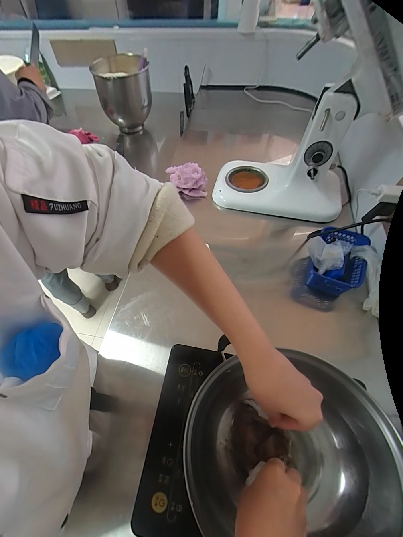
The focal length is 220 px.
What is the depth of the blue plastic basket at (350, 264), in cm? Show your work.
Opposite edges: (346, 229), (330, 298)
True size: about 17.1 cm
Apparent size = sqrt((346 - 330)^2 + (298 - 229)^2) = 71 px
Distance from the camera = focal length * true size / apparent size = 220 * 17.1 / 71 = 53.0 cm
